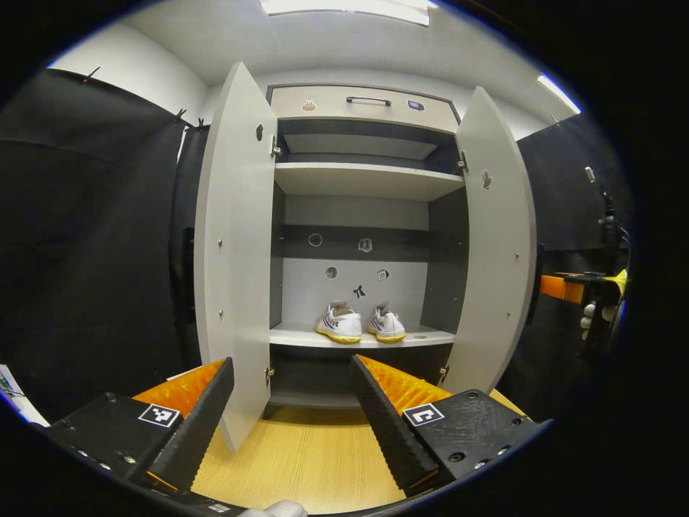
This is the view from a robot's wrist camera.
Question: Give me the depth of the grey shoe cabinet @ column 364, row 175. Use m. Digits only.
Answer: 0.498

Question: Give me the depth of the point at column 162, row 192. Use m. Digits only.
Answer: 0.714

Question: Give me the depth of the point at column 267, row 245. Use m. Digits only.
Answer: 0.427

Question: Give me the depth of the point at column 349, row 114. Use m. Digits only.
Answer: 0.444

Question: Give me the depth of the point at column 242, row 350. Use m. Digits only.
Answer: 0.315

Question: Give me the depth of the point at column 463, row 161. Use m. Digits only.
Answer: 0.452

